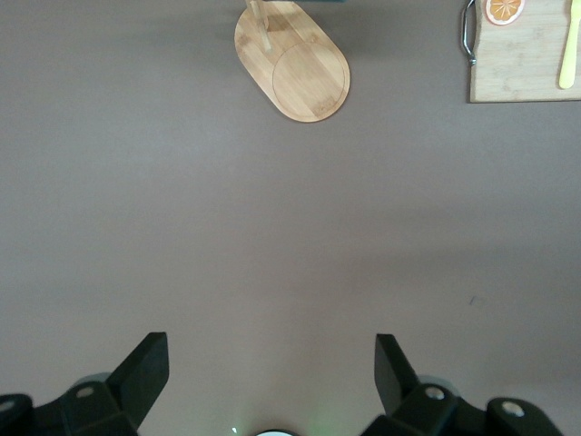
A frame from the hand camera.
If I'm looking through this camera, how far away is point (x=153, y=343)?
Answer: roughly 0.138 m
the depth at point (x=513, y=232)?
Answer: roughly 0.623 m
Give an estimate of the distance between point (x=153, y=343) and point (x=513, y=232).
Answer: roughly 0.661 m
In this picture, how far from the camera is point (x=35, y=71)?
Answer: roughly 0.595 m
